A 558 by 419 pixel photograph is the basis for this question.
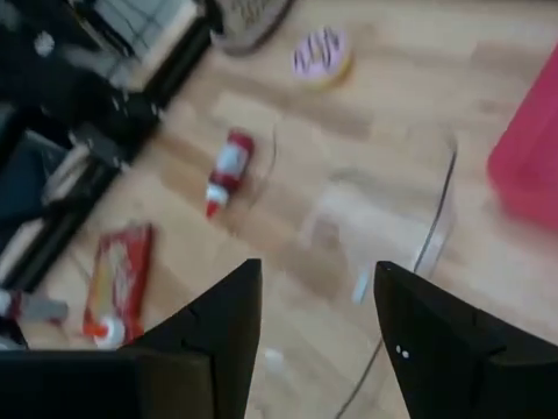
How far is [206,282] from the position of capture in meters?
0.46

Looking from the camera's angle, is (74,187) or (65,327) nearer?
(65,327)

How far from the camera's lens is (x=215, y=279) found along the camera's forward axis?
45.8 cm

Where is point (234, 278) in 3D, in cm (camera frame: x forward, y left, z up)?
(9.2, 1.1, -1.7)

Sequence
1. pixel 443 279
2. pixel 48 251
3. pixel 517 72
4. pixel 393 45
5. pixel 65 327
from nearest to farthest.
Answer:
pixel 443 279 → pixel 517 72 → pixel 393 45 → pixel 65 327 → pixel 48 251

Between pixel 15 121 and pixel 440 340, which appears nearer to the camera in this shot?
pixel 440 340

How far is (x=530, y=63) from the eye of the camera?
376mm

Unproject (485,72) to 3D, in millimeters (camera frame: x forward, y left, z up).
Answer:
(396, -220, 146)

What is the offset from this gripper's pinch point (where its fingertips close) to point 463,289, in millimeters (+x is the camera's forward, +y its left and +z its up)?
(215, -148, -50)

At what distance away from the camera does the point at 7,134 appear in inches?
33.81

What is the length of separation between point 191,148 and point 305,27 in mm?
254

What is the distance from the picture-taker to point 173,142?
2.016 ft

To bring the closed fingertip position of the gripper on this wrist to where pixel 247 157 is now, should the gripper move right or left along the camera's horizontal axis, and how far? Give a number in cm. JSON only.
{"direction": "left", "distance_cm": 5.4}

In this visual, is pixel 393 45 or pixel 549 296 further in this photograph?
pixel 393 45

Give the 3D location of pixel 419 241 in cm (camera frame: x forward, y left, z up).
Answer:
(35.9, -13.5, -3.1)

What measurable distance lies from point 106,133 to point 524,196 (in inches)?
23.24

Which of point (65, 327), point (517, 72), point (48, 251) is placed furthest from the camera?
point (48, 251)

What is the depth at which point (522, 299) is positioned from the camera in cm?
30.0

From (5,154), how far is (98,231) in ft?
1.47

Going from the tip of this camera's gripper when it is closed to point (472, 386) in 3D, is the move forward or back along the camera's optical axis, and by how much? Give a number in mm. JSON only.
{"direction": "back", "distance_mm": 51}

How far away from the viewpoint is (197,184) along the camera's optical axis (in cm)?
54.5

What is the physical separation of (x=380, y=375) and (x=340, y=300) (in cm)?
7.7

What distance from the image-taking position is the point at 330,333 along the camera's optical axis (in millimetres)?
364

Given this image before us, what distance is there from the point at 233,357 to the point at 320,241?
34.1 cm

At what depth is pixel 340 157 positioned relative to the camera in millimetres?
443

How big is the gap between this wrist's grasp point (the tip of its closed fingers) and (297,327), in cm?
29.3

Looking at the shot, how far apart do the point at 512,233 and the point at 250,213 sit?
0.929 feet
